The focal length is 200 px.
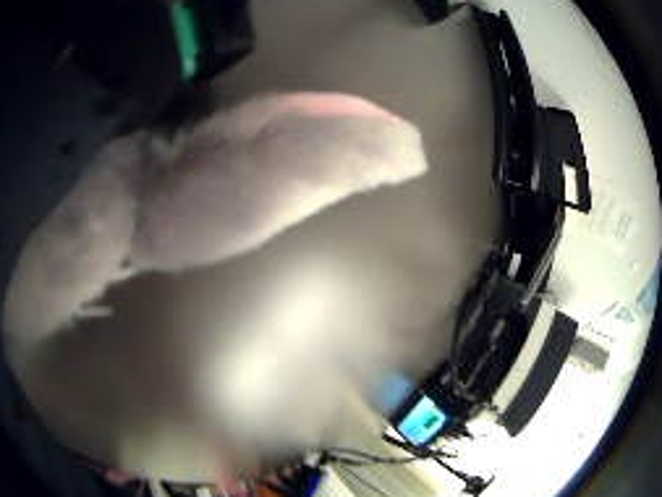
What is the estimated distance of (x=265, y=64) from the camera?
0.04 m

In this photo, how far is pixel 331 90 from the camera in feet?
0.19

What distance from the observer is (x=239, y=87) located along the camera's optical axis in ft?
0.14

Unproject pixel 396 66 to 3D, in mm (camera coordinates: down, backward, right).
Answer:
(-86, -69, 35)

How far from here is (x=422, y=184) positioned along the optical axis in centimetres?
10.0

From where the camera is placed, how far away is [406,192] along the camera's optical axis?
97mm

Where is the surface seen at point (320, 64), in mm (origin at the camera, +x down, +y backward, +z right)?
(-66, -52, -2)

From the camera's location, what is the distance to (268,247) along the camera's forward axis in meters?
0.07

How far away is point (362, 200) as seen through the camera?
85mm

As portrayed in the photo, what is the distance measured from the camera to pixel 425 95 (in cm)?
8.2

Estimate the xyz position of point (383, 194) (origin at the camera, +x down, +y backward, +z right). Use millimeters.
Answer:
(-25, -91, 25)

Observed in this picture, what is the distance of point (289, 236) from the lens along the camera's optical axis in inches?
2.84
